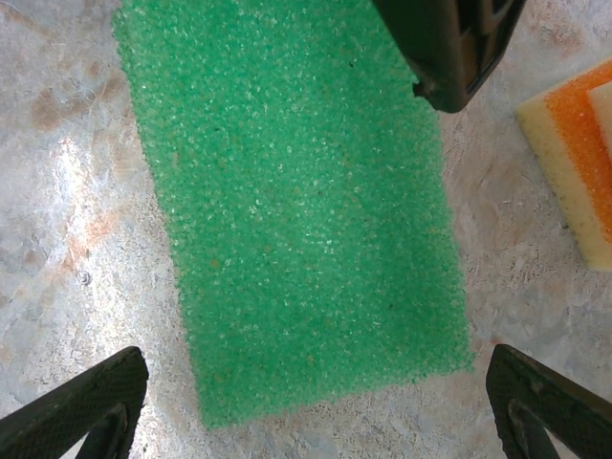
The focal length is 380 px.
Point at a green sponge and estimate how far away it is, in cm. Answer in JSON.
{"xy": [292, 143], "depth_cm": 12.2}
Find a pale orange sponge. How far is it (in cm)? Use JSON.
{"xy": [557, 120], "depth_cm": 12.1}
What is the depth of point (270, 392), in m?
0.126
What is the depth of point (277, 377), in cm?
12.6
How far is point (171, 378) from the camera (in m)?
0.123
